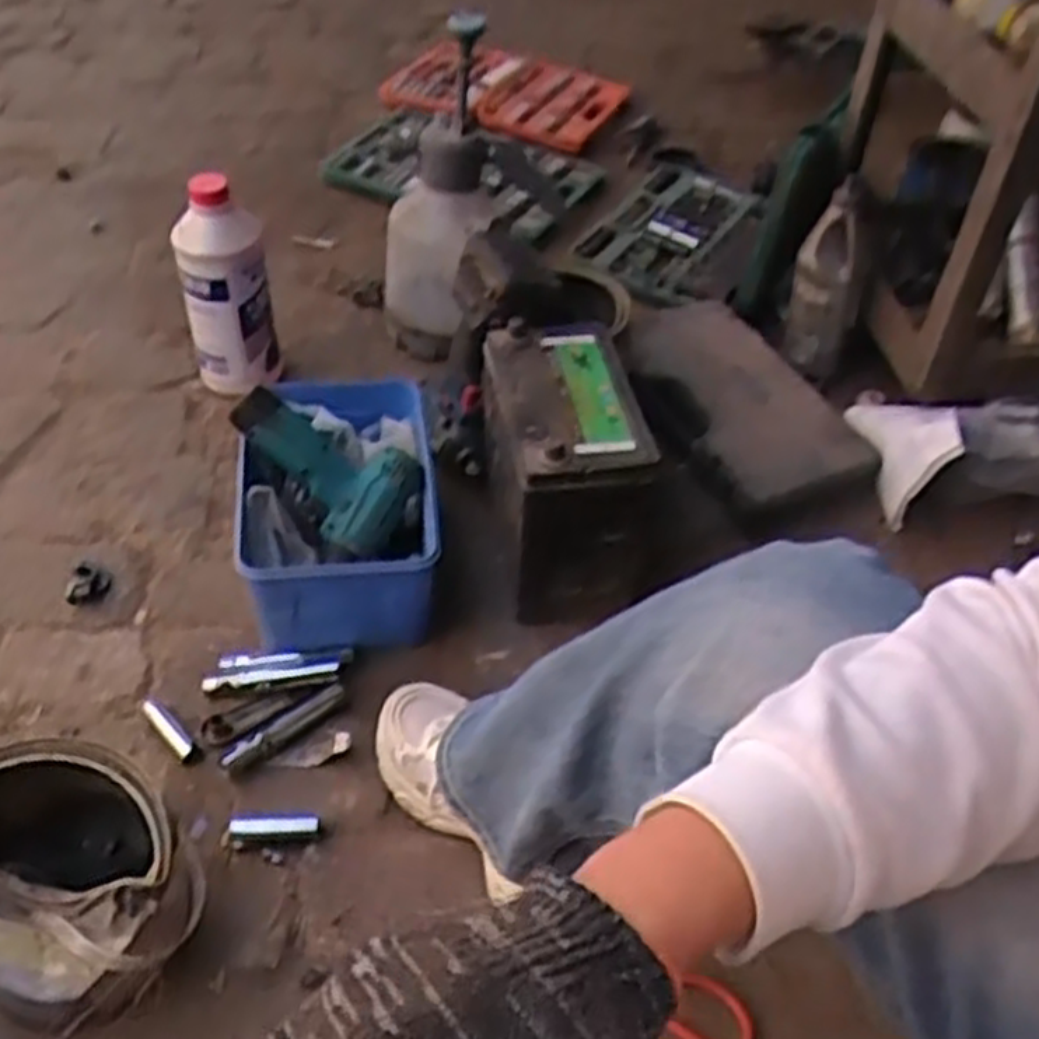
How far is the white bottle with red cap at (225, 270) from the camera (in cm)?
110.0
